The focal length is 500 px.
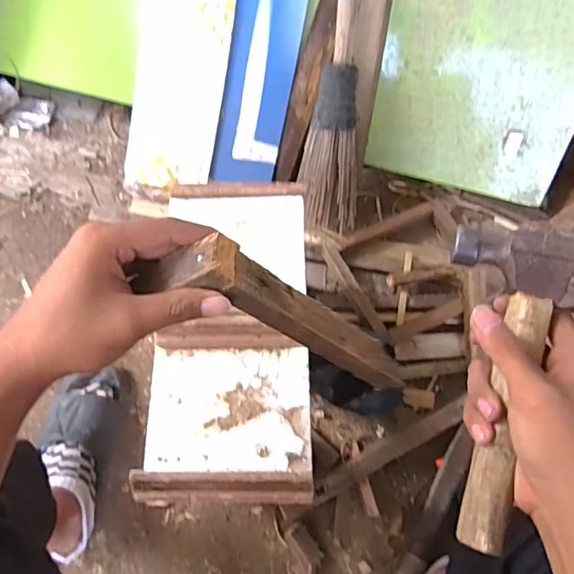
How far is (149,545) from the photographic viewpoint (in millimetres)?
799

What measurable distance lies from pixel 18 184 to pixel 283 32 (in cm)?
62.2

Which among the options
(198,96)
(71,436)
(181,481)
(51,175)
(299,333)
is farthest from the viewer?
(51,175)

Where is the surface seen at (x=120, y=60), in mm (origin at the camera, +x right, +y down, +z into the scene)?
(-352, -479, 1008)

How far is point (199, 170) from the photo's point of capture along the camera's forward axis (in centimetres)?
96.3

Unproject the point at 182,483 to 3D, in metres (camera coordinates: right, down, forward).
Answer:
(-0.112, 0.202, 0.537)

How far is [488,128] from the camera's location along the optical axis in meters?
0.85

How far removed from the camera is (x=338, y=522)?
80.7 cm

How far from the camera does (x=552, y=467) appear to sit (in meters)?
0.31

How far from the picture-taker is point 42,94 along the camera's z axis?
1.06 metres

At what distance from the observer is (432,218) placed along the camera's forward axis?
37.06 inches

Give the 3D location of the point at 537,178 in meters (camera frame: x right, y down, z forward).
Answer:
(0.426, -0.190, 0.881)

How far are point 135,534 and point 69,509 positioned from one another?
0.15 m

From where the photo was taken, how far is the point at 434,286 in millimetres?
916

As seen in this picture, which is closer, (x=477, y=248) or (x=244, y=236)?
(x=477, y=248)

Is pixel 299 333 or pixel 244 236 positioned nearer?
pixel 299 333

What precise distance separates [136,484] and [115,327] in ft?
1.03

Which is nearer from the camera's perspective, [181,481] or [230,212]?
[181,481]

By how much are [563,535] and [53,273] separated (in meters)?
0.34

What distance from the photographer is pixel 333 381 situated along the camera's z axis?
2.418 ft

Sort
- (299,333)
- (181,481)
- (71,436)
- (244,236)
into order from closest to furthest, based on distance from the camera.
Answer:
(299,333) → (181,481) → (244,236) → (71,436)

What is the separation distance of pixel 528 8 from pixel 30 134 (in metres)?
0.98

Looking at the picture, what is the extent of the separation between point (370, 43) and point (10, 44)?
755 mm
